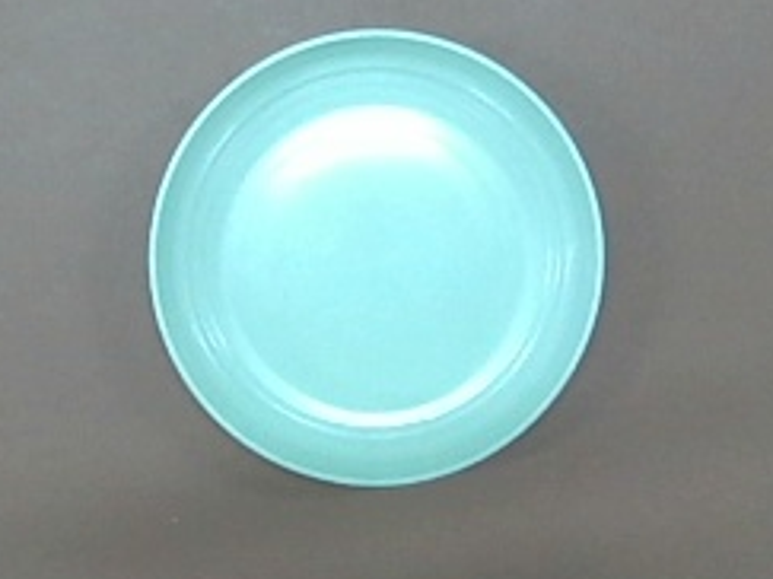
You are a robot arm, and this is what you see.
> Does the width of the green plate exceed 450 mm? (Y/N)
N
